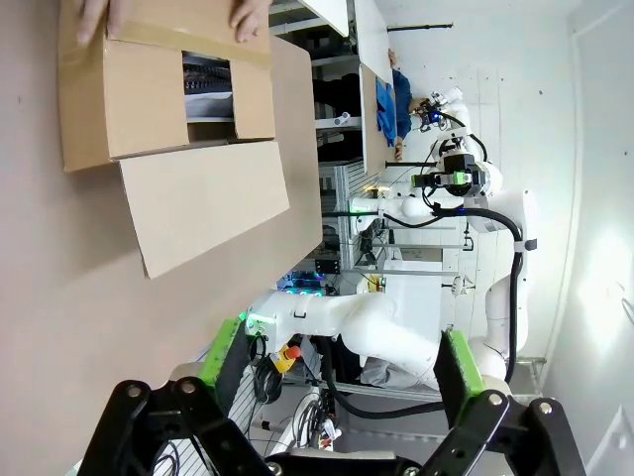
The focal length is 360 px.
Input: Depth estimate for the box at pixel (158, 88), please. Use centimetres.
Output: 34cm
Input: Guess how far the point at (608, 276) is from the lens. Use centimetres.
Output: 216cm
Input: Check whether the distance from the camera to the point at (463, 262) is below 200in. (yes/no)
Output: Yes
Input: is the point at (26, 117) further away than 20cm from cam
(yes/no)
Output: Yes
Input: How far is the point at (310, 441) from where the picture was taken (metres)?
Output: 1.16m
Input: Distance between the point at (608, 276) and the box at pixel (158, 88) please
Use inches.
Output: 122in
